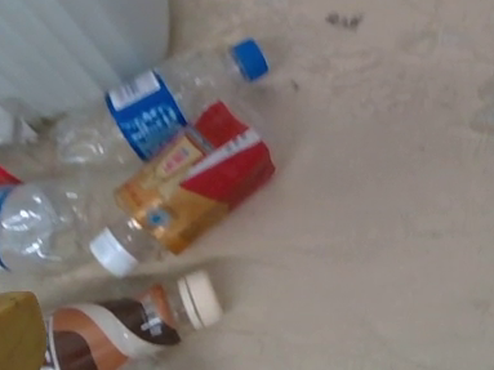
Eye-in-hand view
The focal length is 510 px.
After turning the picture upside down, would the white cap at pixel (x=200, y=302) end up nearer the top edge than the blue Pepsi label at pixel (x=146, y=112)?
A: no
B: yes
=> B
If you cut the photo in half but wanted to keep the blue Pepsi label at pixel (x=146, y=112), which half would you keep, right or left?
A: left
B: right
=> A
